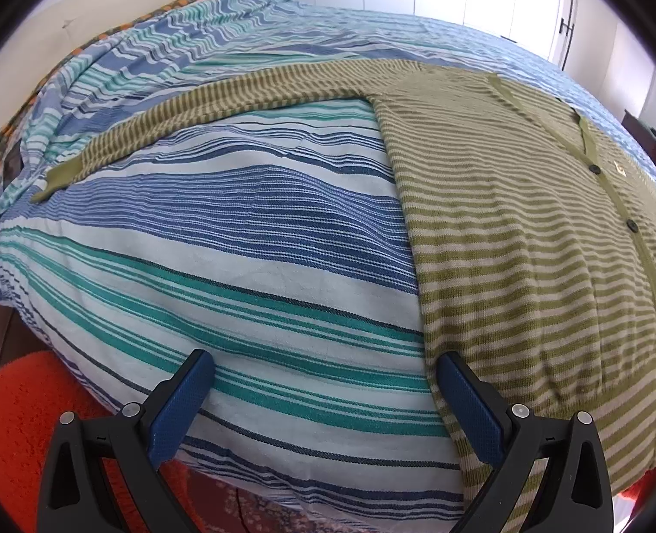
What's the camera's distance to point (205, 459)?
A: 11.3 cm
B: 7.9 cm
-> B
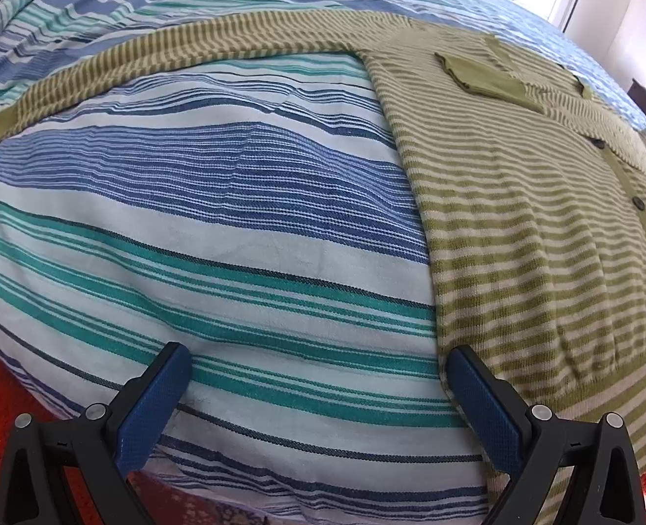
What's the camera's distance to point (354, 339)?
A: 2.5 cm
B: 4.8 cm
C: 1.3 cm
D: 9.4 cm
-> D
